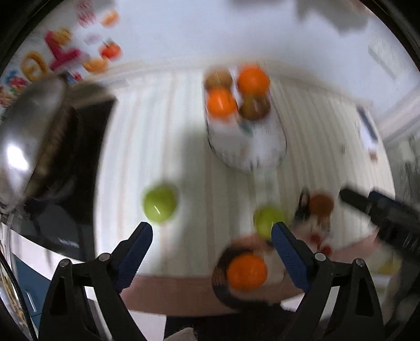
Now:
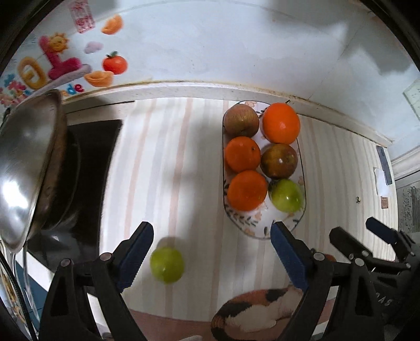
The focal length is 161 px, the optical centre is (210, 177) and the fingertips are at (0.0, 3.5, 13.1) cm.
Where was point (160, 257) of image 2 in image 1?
[153, 197]
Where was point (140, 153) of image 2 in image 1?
[134, 119]
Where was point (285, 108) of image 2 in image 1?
[254, 67]
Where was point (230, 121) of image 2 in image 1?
[209, 80]
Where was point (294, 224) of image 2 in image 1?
[279, 162]
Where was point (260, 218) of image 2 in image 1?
[244, 154]
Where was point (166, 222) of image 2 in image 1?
[158, 168]
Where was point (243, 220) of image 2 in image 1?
[229, 158]
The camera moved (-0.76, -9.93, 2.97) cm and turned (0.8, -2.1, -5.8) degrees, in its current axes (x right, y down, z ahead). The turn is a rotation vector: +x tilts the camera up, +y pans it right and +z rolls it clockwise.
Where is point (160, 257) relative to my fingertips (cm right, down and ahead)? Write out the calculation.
Same point in image 1: (153, 197)
Lens distortion: too large to triangulate
Depth ~ 21.2 cm
Right of the camera ~ -7.5 cm
Down from the camera ~ 12.0 cm
From the fingertips = (right, down, depth) - fingertips = (-7.5, 12.0, 21.2) - (0.0, 3.5, 13.1) = (-7.5, 8.5, 8.1) cm
Is that point where the fingertips would close? no
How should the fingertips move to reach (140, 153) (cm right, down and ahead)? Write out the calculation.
Same point in image 1: (134, 119)
Lens distortion: too large to triangulate
Depth ~ 30.3 cm
Right of the camera ~ -14.2 cm
Down from the camera ~ -4.9 cm
From the fingertips = (right, down, depth) - fingertips = (-14.2, -4.9, 30.3) - (0.0, 3.5, 13.1) = (-14.2, -8.4, 17.2) cm
Is that point where the fingertips would close? no
